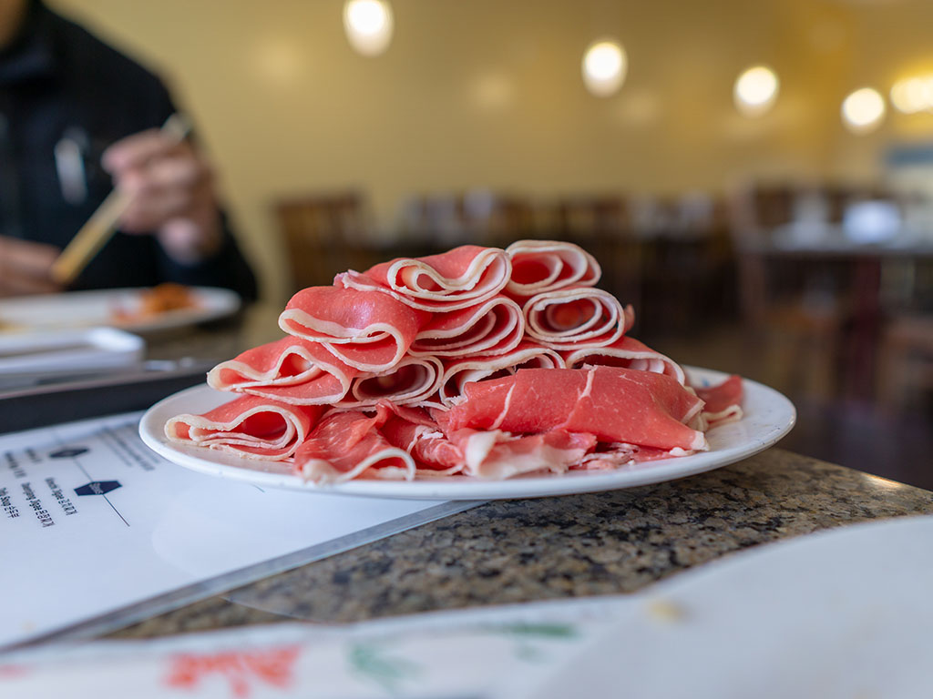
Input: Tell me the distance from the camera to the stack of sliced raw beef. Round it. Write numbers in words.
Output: forty-two centimetres
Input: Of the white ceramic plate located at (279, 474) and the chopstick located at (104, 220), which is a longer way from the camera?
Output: the chopstick
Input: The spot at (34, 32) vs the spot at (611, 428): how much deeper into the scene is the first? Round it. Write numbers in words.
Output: sixty-two centimetres
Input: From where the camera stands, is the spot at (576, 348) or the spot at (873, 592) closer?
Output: the spot at (873, 592)
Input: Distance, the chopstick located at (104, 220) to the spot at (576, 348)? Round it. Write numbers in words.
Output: forty-four centimetres
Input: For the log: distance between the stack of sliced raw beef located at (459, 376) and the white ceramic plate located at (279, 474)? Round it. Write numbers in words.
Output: nine centimetres
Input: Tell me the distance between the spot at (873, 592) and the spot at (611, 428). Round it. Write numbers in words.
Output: twelve centimetres
